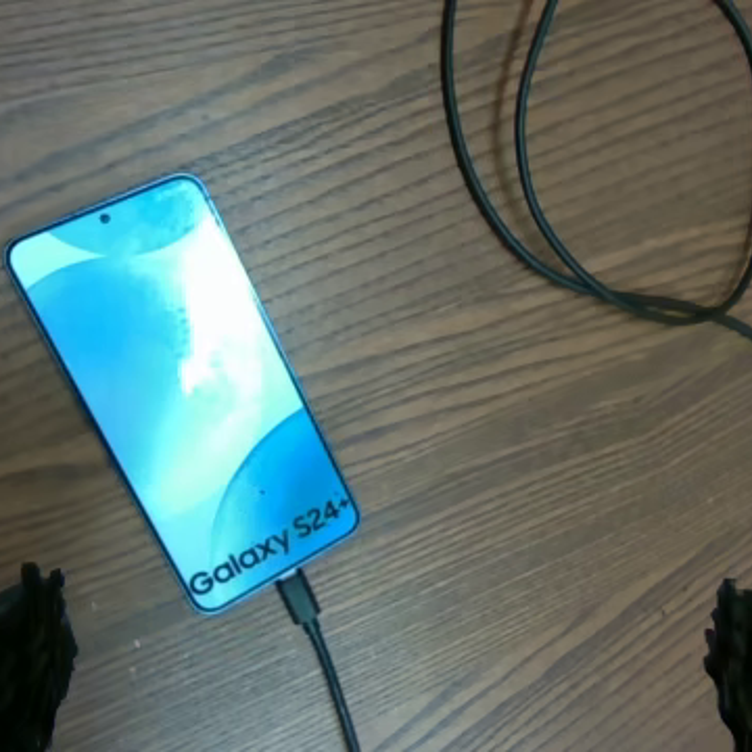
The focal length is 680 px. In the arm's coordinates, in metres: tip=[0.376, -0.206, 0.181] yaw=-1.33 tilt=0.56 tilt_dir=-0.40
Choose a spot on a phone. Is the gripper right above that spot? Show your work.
Phone: at (128, 274)
Going straight down, the gripper lands at: (232, 454)
Error right in the picture ≈ -0.038 m
Error up in the picture ≈ 0.068 m
Picture right, in the arm's axes = (cos(yaw), sin(yaw)) = (cos(-1.33), sin(-1.33)) = (0.238, -0.971)
Picture up, in the arm's axes = (-sin(yaw), cos(yaw)) = (0.971, 0.238)
Move = error right · picture right + error up · picture up = -0.038 · (0.238, -0.971) + 0.068 · (0.971, 0.238) = (0.057, 0.053) m
Goal = tip + move = (0.376, -0.206) + (0.057, 0.053) = (0.433, -0.153) m
Length of the move = √(0.057² + 0.053²) = 0.078 m
Lined up (within 0.02 m)? 0.078 ≥ 0.02, so no
